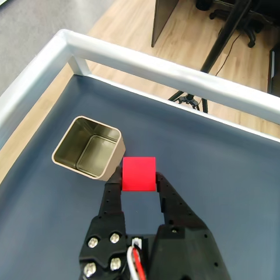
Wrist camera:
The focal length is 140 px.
Need depth of the point at <194, 240> from the camera. Measure in cm.
=> 7.2
From this vantage point, how far off is the point at <167, 235>, in cm?
=> 7.4
Tell me the distance from the camera to the point at <95, 228>. Measure in cm.
=> 8.1
Depth of the point at <87, 251> from the viewer, in cm?
=> 7.0
What depth does the camera see the point at <121, 239> at, in cm?
=> 7.5
Estimate the camera's range to the point at <177, 220>. Measure in cm.
=> 8.4
Please tell me the depth of the point at <188, 258> as seen from the camera. Measure in cm.
=> 6.5
